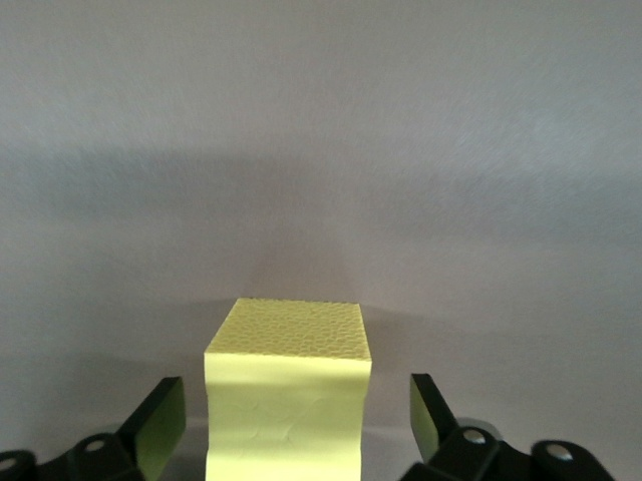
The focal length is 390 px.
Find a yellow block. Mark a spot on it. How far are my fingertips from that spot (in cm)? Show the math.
Where the fingertips would meet: pixel (297, 383), depth ≈ 16.4 cm
Yellow block: pixel (288, 363), depth ≈ 13.1 cm
Ahead = object depth - fingertip depth = 13.1 - 16.4 = -3.3 cm
Right of the fingertips ≈ -0.1 cm
Down from the fingertips ≈ -1.9 cm
Total distance = √(ahead² + right² + down²) = √((-3.3)² + (-0.1)² + (-1.9)²) = 3.8 cm
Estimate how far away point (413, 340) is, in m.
0.199
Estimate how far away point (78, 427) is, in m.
0.210
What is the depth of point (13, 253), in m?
0.191
